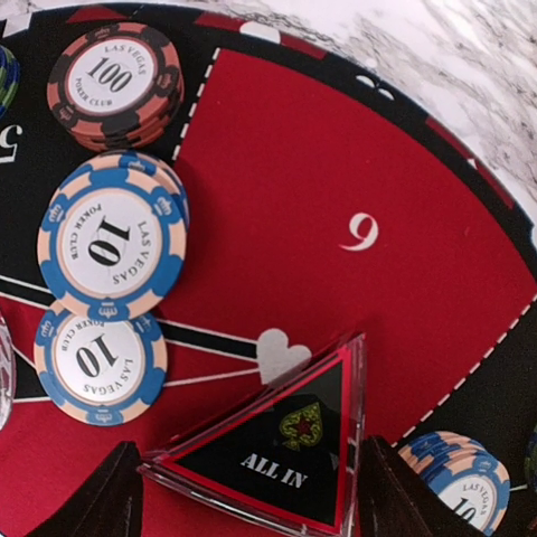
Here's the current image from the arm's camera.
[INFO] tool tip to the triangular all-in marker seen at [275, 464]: 0.01 m
